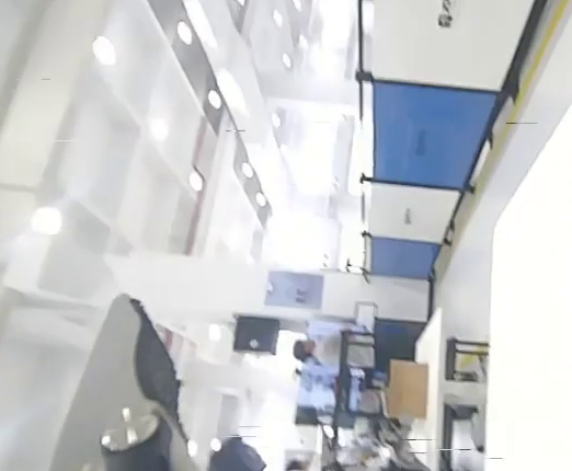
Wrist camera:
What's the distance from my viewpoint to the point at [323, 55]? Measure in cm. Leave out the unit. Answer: 580.6
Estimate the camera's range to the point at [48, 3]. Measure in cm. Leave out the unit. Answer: 475.4
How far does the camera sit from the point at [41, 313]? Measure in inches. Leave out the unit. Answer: 176.2
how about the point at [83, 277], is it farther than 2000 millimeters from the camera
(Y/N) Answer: Y
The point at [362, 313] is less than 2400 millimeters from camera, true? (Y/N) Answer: N
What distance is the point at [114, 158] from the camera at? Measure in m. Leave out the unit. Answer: 5.226
